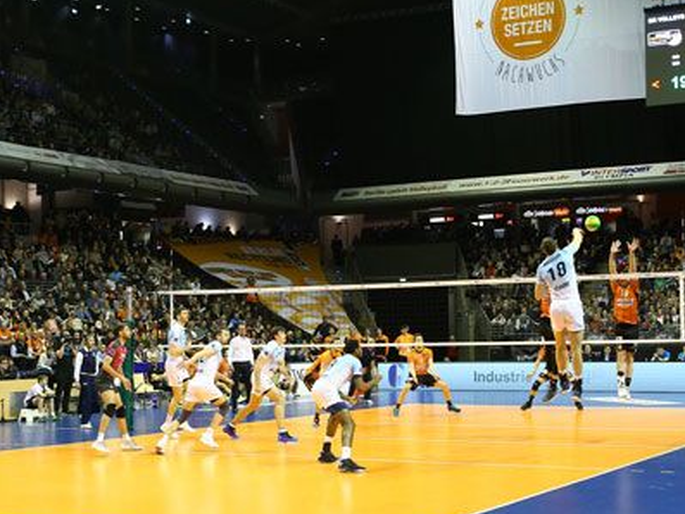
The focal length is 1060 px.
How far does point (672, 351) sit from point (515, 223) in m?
13.5

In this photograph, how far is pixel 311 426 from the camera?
17.9 m

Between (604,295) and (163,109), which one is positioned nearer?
(604,295)

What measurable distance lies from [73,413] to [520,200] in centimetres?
2120

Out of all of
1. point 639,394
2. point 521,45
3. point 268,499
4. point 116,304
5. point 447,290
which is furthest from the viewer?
point 447,290

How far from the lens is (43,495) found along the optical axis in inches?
415

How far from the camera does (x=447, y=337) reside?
1410 inches

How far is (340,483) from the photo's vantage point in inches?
422

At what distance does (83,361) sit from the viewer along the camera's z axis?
775 inches

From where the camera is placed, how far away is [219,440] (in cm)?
1583

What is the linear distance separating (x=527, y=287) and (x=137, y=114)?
16.4m

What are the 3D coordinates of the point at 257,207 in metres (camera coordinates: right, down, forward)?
(-3.29, -1.92, 41.46)

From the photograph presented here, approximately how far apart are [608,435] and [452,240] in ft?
89.2

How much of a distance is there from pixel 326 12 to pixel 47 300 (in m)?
16.9

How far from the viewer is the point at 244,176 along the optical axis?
4230cm

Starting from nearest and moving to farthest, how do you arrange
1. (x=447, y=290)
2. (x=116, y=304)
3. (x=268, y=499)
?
(x=268, y=499) → (x=116, y=304) → (x=447, y=290)

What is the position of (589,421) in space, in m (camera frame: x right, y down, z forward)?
(3.97, 2.65, 16.99)

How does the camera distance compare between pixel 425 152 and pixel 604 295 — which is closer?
pixel 604 295

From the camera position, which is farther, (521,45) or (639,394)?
(639,394)

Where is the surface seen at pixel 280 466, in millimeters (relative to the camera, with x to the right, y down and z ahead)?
(-720, 2433, 12289)

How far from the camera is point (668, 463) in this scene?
38.2ft

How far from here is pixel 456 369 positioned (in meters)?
30.0

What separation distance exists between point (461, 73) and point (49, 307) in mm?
13346
